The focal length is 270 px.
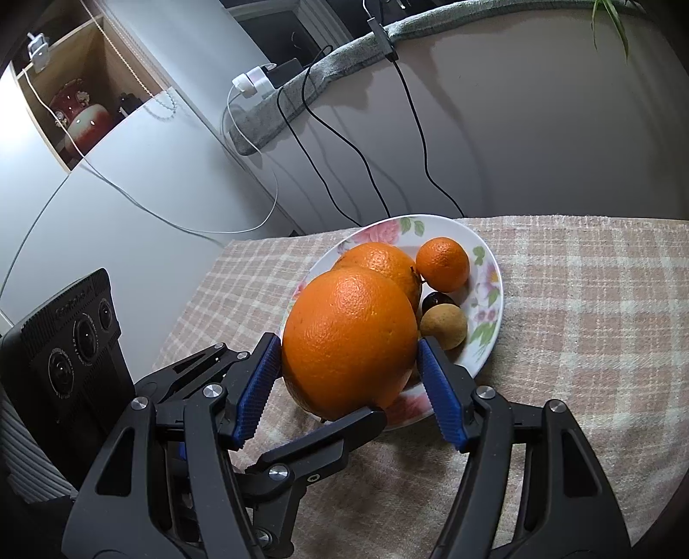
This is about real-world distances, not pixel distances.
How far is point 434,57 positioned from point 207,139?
50.7 cm

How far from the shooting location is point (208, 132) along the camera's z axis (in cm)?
49.7

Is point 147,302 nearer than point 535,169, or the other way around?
point 535,169

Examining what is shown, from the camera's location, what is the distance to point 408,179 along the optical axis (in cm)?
43.2

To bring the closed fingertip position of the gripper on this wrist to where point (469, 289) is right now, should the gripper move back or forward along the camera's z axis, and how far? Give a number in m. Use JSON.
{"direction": "forward", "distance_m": 0.034}

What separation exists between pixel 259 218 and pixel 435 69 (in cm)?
51.5

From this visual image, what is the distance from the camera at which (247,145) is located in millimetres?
488

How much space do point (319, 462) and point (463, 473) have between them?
3.78 inches

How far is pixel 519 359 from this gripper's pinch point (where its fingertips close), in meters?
0.109

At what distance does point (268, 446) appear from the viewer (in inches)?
7.23

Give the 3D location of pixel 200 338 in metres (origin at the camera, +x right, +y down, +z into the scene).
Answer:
(-0.229, 0.105, 0.360)

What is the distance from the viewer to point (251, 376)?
0.083 m

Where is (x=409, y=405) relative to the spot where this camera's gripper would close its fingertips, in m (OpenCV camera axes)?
(0.034, 0.038, 0.002)

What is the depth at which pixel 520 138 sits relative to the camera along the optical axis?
271 mm

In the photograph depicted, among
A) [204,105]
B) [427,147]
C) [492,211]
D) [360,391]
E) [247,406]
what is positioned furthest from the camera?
[204,105]

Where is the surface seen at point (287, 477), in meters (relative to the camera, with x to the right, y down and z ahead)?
(-0.019, 0.068, 0.066)

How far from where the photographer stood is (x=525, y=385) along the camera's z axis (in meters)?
0.121

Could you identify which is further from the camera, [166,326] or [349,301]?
[166,326]

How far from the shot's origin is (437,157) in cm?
37.0

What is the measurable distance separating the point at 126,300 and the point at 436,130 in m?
0.621

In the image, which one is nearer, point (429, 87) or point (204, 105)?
point (429, 87)

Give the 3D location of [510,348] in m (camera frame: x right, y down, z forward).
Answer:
(0.105, 0.049, 0.142)

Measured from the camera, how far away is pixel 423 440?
0.443 feet

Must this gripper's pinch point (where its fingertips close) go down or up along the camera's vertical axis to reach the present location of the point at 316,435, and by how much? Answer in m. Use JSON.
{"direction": "down", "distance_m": 0.023}

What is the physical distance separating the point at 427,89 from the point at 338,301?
330 mm

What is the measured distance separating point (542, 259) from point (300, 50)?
3.573 feet

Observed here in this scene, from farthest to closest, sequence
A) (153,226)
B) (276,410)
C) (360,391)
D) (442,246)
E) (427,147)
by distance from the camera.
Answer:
(153,226) → (427,147) → (276,410) → (442,246) → (360,391)
